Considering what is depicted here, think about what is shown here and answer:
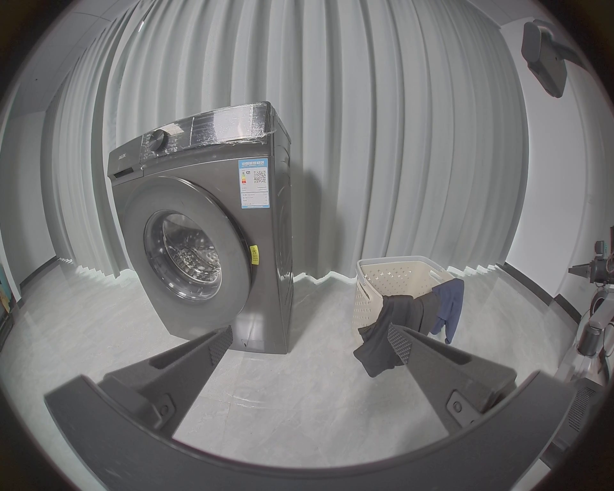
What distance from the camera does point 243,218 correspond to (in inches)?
14.75

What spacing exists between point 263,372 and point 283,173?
2.369 ft

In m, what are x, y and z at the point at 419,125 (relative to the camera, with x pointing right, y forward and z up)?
(0.656, 0.715, 0.693)

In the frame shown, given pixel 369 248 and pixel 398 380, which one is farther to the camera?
pixel 369 248

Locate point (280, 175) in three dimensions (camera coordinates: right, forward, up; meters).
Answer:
(-0.070, 0.430, 0.188)

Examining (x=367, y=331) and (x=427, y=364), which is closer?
(x=427, y=364)

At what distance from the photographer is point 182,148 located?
0.969 ft

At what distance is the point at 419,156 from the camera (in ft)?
2.57

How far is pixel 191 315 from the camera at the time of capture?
0.47 m

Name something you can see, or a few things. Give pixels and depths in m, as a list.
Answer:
- basket (397,282): 0.719 m

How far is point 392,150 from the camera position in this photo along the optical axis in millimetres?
768

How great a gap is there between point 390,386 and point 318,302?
55.4 cm

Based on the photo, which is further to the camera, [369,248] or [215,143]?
[369,248]

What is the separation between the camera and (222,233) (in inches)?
13.85

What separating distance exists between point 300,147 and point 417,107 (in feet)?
2.46

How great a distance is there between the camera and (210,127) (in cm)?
28.6

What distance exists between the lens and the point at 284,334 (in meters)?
0.54

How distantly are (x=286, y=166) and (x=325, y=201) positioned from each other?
1.236 ft
